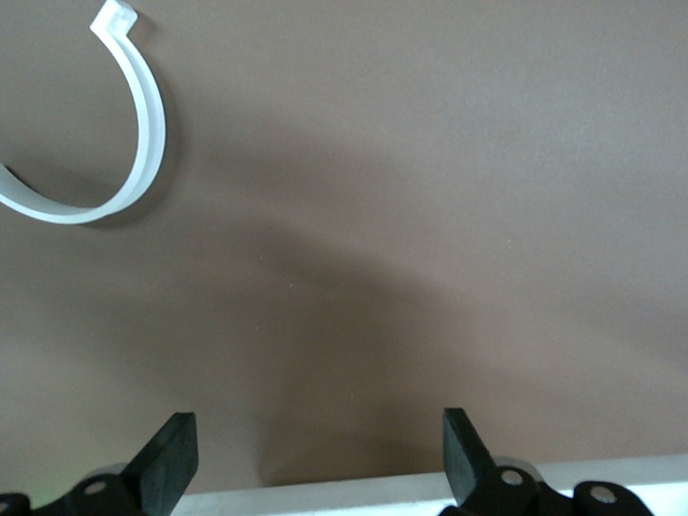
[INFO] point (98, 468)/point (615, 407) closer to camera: Point (615, 407).
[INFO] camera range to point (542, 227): 31.0 cm.
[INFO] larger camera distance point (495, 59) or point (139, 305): Point (139, 305).
